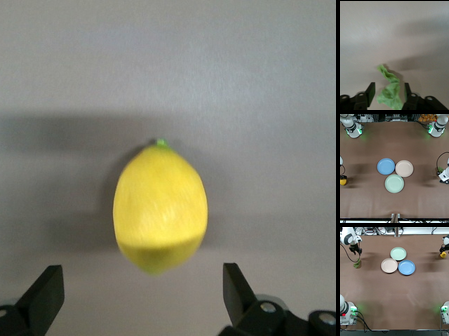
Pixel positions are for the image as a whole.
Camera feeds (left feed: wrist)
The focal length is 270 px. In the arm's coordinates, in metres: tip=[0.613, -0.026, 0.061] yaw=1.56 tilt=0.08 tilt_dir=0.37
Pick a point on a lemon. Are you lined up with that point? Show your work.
Lemon: at (158, 207)
Going straight down, the gripper lands at: (144, 266)
Error right in the picture ~ 0.010 m
Error up in the picture ~ 0.038 m
Picture right, in the arm's axes = (cos(yaw), sin(yaw)) = (cos(1.56), sin(1.56)) = (0.011, 1.000)
Picture up, in the arm's axes = (-sin(yaw), cos(yaw)) = (-1.000, 0.011)
Move = error right * picture right + error up * picture up = 0.010 * (0.011, 1.000) + 0.038 * (-1.000, 0.011) = (-0.038, 0.010) m
Goal = tip + move = (0.613, -0.026) + (-0.038, 0.010) = (0.575, -0.016) m
Length of the move = sqrt((-0.038)**2 + 0.010**2) = 0.039 m
Lined up (within 0.02 m)? 0.039 >= 0.02, so no
